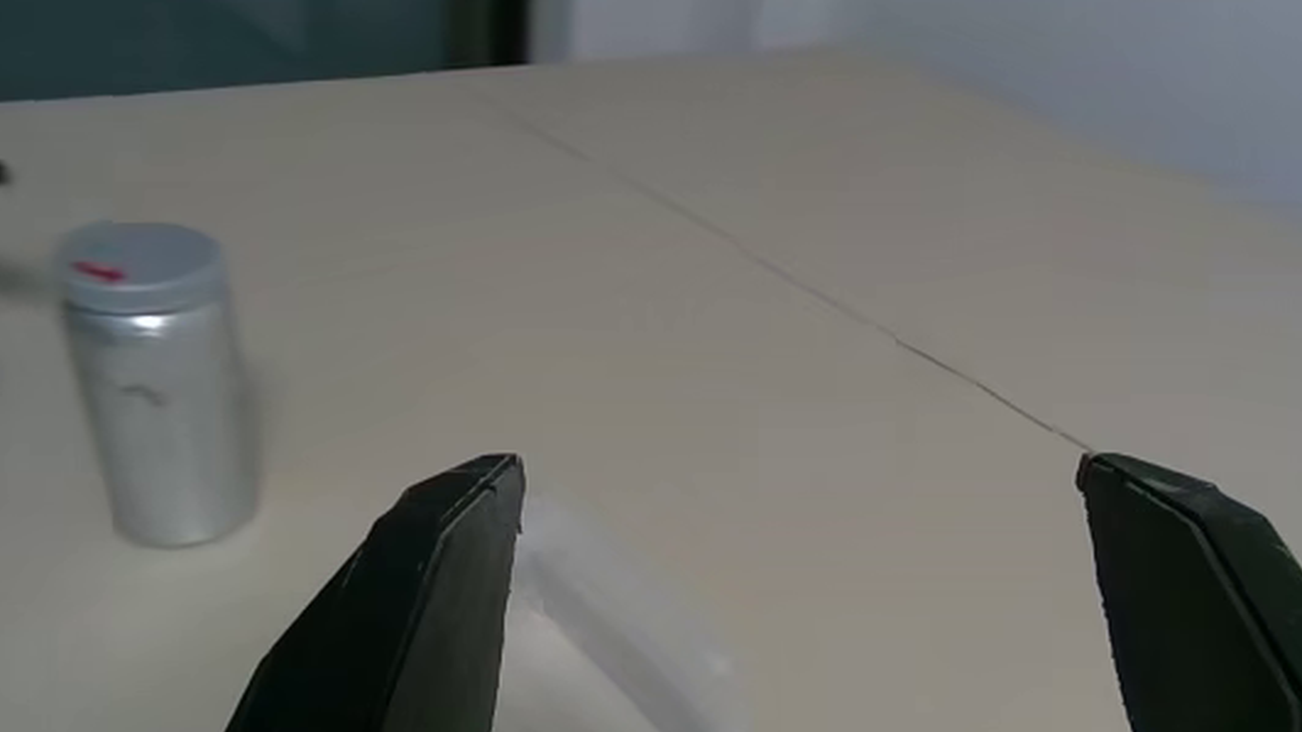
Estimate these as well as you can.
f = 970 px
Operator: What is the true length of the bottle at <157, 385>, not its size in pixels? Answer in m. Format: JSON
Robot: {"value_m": 0.126}
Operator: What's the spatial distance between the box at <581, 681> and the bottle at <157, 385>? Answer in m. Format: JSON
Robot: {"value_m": 0.185}
